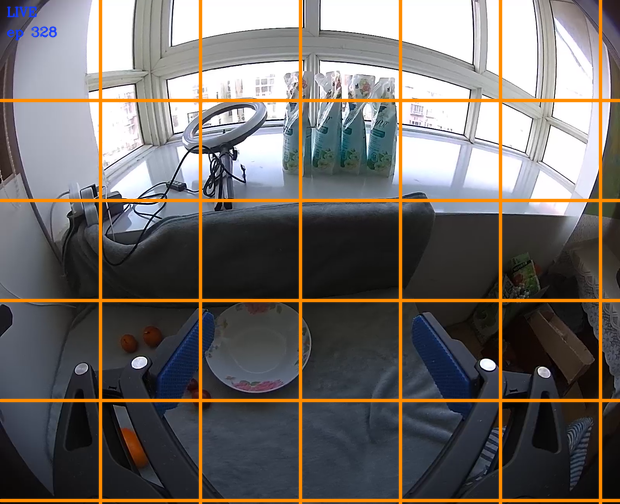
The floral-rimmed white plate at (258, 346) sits 39 cm from the camera.
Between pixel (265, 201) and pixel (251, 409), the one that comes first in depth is pixel (251, 409).
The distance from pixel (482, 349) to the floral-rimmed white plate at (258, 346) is 71 cm.
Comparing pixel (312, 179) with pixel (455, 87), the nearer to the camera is pixel (312, 179).
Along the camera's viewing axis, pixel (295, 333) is 40 cm out.
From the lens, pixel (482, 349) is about 59 cm away.
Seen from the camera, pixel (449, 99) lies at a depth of 92 cm.
